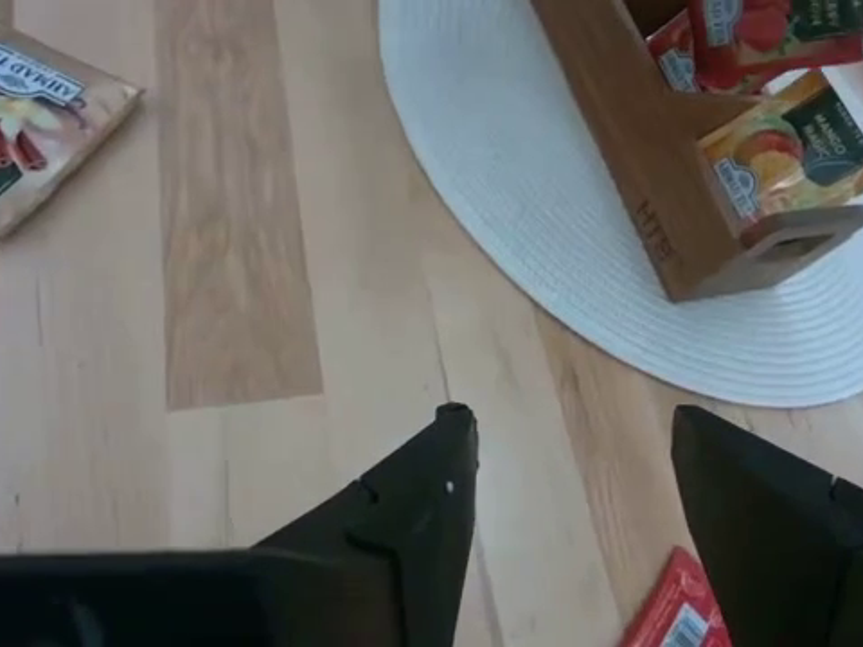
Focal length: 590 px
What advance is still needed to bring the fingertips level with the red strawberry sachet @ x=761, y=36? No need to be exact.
About 20 cm.
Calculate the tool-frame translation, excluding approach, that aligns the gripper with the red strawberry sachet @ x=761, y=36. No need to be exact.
Right: 10 cm; up: 9 cm.
